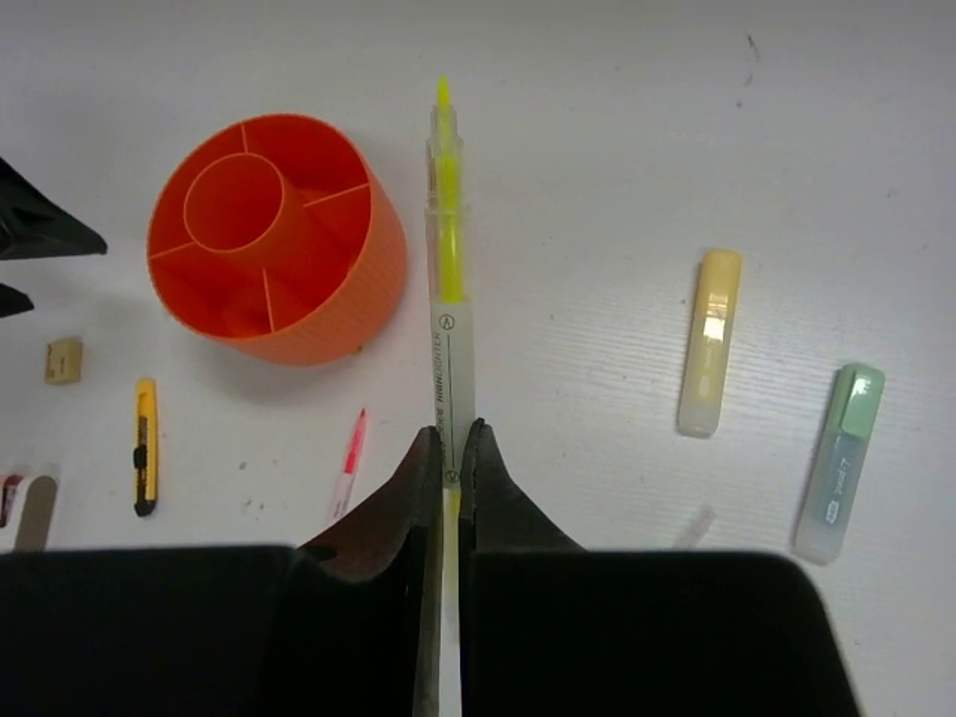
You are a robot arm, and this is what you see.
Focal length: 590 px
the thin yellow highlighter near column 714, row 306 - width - 2.2 cm
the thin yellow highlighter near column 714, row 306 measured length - 12.0 cm
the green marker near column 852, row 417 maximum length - 11.9 cm
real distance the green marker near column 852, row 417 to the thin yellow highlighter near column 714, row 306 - 10.2 cm
